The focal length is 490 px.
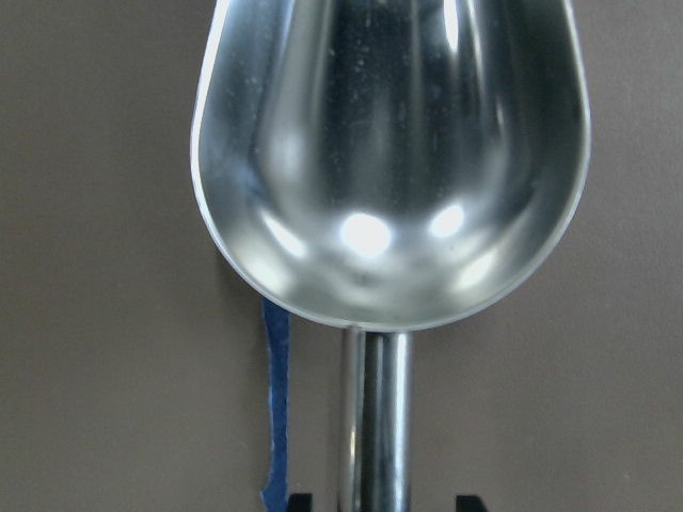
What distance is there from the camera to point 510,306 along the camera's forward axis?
0.552ft

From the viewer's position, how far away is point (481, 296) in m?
0.13

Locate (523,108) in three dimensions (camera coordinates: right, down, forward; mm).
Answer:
(52, -42, 142)

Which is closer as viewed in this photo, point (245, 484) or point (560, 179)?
point (560, 179)

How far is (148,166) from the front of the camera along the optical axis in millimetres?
171

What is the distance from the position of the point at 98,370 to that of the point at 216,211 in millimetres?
91

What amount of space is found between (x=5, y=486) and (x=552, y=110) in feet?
0.77

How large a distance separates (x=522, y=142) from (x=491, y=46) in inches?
1.16

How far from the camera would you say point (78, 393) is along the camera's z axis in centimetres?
18.2

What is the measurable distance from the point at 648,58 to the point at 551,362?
104 mm

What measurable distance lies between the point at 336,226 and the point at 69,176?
0.335 ft

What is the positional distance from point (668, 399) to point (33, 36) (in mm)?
251

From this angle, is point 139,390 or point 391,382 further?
point 139,390

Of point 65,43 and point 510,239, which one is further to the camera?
point 65,43

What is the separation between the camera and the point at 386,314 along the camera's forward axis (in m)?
0.13

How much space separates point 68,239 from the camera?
176 millimetres

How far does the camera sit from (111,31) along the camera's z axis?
0.550ft

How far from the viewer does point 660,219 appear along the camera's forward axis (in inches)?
6.39

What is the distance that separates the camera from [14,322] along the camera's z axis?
0.18 metres

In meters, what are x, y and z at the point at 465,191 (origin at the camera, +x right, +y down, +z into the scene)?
(0.035, -0.018, 0.141)

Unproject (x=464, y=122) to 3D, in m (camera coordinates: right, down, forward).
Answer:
(0.035, -0.038, 0.143)
